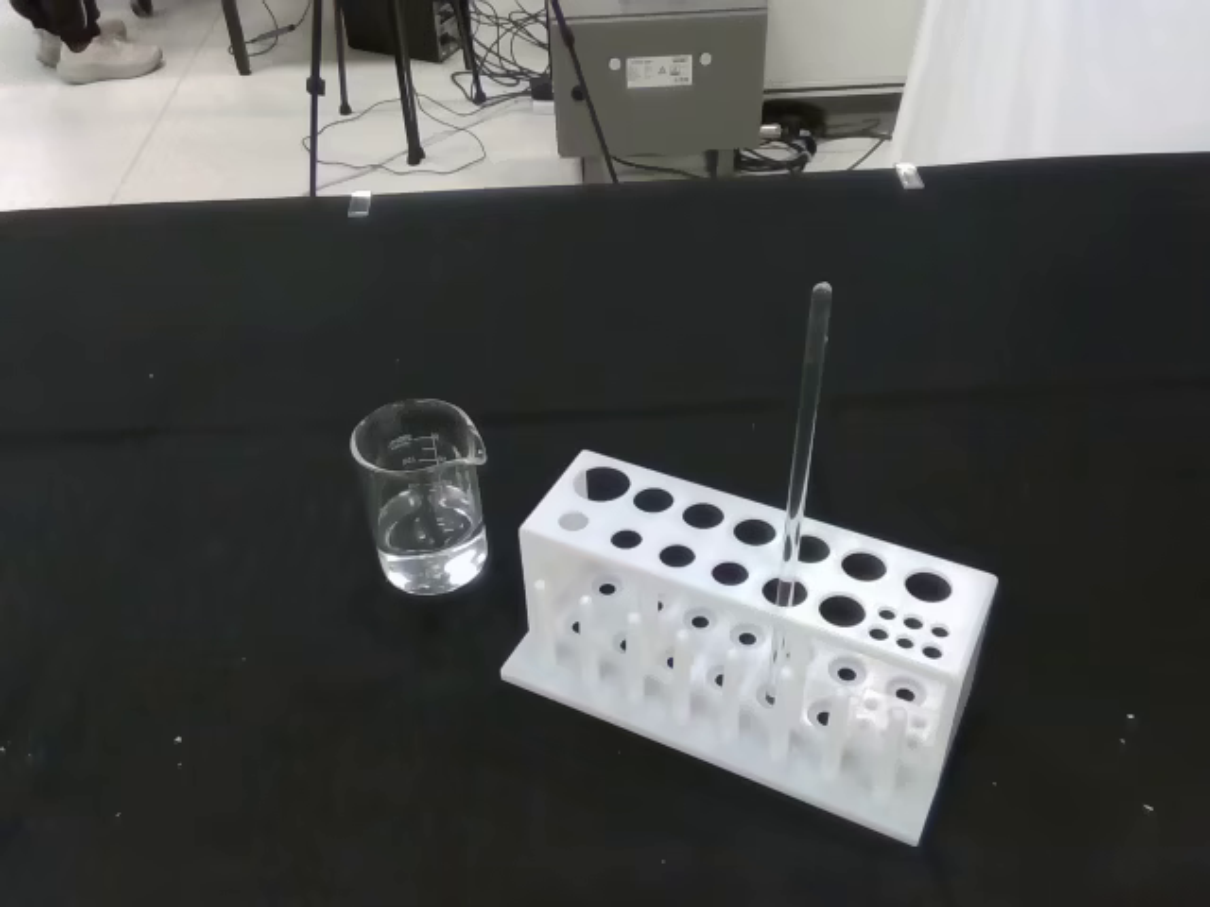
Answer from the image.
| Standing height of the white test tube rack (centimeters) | 9.1 |
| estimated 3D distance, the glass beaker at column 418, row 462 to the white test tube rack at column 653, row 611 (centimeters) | 18.8 |
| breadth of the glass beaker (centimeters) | 6.0 |
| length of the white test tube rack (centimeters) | 23.1 |
